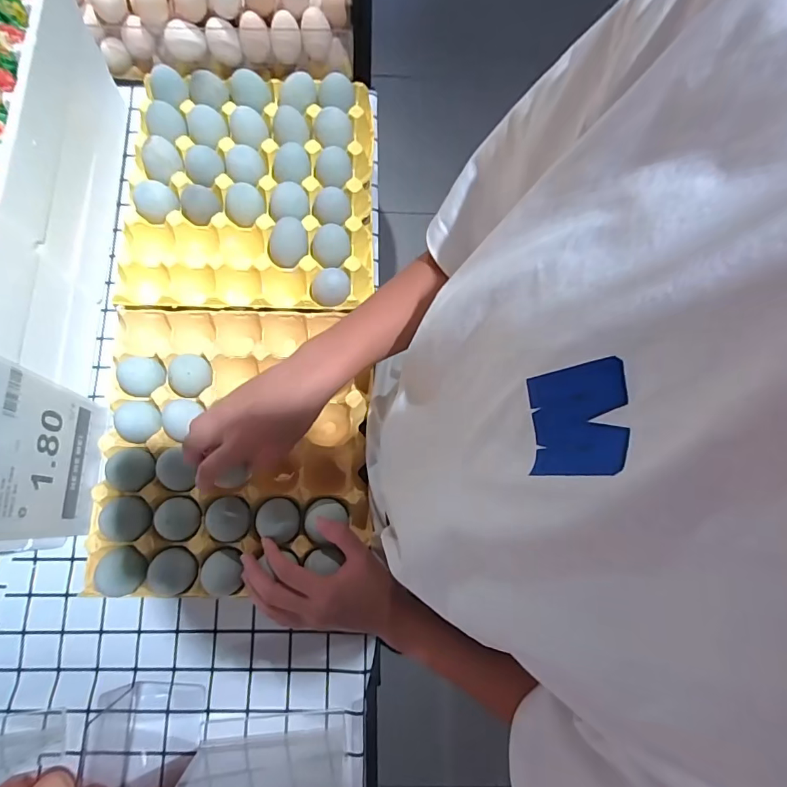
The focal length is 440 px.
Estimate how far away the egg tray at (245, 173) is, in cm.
49.7
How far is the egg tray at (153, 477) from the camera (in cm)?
44.6
